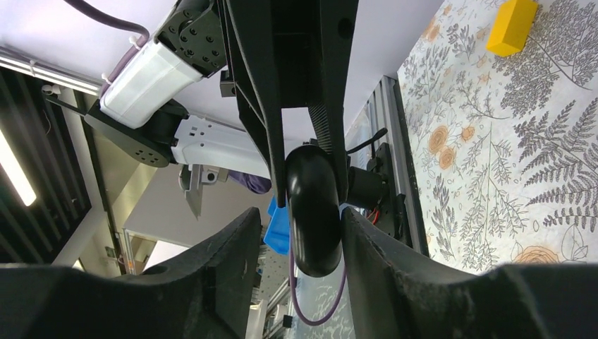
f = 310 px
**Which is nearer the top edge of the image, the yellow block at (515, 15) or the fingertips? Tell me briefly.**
The yellow block at (515, 15) is nearer the top of the image than the fingertips.

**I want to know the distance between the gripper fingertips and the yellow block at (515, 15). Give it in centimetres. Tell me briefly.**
Roughly 32.2 centimeters.

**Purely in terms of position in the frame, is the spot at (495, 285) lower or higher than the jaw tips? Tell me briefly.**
The spot at (495, 285) is lower in the frame.

